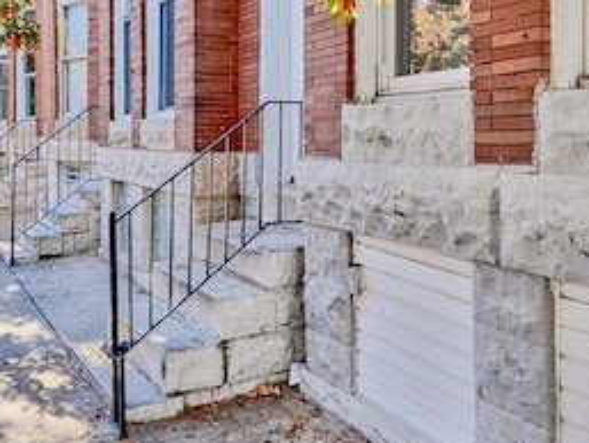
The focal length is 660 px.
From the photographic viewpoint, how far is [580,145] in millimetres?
2891

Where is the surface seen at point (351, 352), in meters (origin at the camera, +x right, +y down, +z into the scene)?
(0.33, 0.78, 4.24)

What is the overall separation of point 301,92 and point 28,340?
3023mm

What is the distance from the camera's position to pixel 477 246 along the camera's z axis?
3.29m

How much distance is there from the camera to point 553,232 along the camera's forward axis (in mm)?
2968

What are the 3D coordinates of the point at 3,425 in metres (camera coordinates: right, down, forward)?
(-1.75, 1.20, 3.92)

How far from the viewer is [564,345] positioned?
3089 millimetres

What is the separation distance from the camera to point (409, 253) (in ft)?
12.6

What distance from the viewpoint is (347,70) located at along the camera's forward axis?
13.8 ft

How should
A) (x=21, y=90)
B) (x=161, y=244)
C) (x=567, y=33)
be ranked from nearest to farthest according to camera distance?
1. (x=567, y=33)
2. (x=161, y=244)
3. (x=21, y=90)

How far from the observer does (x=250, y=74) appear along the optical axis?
5.90m

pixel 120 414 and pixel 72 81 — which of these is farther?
pixel 72 81

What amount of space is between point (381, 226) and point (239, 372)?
143 cm

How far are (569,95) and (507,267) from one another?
0.81 m

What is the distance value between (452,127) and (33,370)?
3.36 metres

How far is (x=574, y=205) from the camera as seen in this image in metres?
2.88

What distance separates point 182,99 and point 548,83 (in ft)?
12.6

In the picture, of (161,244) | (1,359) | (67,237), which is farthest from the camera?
(67,237)

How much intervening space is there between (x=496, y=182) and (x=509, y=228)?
224 millimetres

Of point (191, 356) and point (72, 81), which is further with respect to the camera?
point (72, 81)

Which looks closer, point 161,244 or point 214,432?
point 214,432

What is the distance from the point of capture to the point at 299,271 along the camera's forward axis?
181 inches

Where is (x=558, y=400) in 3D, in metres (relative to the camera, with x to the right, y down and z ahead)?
(1.12, 0.75, 3.13)
